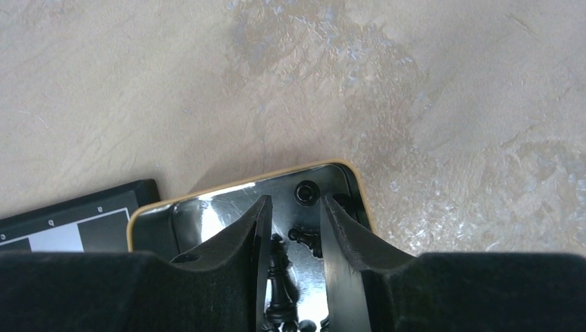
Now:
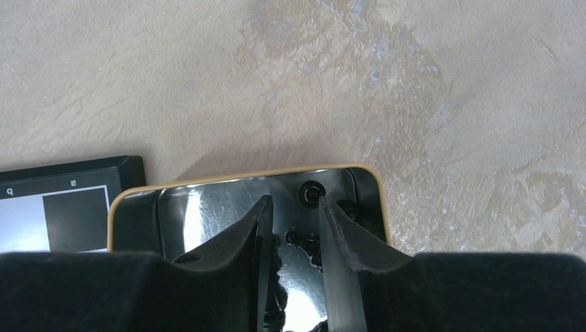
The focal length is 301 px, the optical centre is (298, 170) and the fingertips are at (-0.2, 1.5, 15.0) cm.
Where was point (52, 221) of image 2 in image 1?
[87, 244]
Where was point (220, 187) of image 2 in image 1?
[224, 196]
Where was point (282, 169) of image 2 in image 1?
[275, 172]
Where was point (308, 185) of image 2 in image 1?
[302, 185]
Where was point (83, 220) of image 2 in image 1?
[112, 241]
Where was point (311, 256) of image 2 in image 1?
[312, 249]
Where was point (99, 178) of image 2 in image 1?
[121, 202]
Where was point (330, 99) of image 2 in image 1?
[314, 104]
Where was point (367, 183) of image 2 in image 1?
[353, 176]
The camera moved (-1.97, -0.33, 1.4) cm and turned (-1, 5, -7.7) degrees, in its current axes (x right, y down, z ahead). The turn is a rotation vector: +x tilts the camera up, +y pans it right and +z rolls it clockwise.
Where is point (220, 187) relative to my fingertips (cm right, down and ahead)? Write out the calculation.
In image 1: (224, 196)
Lens distortion: small
With the camera's turn undone = (224, 196) rotated by (1, -5, 7.7) degrees = (193, 179)
Shift in x = 193 − 220 = -27 px
Pixels from centre = 193 − 298 = -105 px
Depth = (focal length × move right − pixels from centre × move ahead) ÷ shift = (301 × (-1.97) − (-105) × 1.4) ÷ (-27) = (-592.97 − (-147)) ÷ (-27) = -445.97 ÷ (-27) = 16.5 cm
Right of the camera = (x − centre x) × depth ÷ focal length = (220 − 298) × 16.5 ÷ 301 = -4.3 cm
Down from the camera = (y − centre y) × depth ÷ focal length = (187 − 170) × 16.5 ÷ 301 = 0.9 cm
From the fingertips = (right, down, depth) − fingertips = (-4.3, 0.9, 16.5) − (-0.2, 1.5, 15.0) = (-4.1, -0.6, 1.5) cm
Between the fingers? maybe
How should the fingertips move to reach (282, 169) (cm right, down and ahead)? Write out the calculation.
In image 1: (275, 172)
Lens distortion: small
With the camera's turn undone = (275, 172) rotated by (1, -5, 7.7) degrees = (249, 162)
Shift in x = 249 − 282 = -33 px
Pixels from centre = 249 − 298 = -49 px
Depth = (focal length × move right − pixels from centre × move ahead) ÷ shift = (301 × (-1.97) − (-49) × 1.4) ÷ (-33) = (-592.97 − (-68.6)) ÷ (-33) = -524.37 ÷ (-33) = 15.9 cm
Right of the camera = (x − centre x) × depth ÷ focal length = (282 − 298) × 15.9 ÷ 301 = -0.8 cm
Down from the camera = (y − centre y) × depth ÷ focal length = (169 − 170) × 15.9 ÷ 301 = -0.1 cm
From the fingertips = (right, down, depth) − fingertips = (-0.8, -0.1, 15.9) − (-0.2, 1.5, 15.0) = (-0.6, -1.6, 0.9) cm
Between the fingers? no
